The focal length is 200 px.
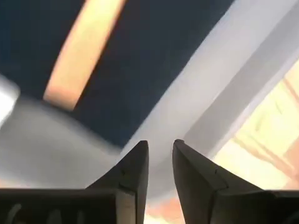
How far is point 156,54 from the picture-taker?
0.452ft

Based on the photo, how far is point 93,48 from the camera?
109 mm

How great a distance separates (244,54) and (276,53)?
0.02 m

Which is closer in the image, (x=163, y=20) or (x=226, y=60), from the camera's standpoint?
(x=163, y=20)

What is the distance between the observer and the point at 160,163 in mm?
172

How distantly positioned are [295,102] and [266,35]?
8.9 cm

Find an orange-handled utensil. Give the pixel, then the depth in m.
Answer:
(85, 48), 0.107 m

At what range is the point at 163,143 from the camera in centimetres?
16.8

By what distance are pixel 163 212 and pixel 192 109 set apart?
114 millimetres

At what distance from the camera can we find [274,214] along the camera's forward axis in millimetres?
37

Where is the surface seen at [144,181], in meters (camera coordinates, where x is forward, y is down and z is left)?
(0.080, 0.028, 0.002)

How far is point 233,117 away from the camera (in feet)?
0.53

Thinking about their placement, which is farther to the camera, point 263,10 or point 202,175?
point 263,10

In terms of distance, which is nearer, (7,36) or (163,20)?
(7,36)

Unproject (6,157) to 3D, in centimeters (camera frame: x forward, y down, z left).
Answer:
(11.6, 2.7, 8.5)

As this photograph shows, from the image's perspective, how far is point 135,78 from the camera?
0.455 feet

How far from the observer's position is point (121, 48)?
0.13 meters

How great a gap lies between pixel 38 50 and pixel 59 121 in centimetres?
4.6
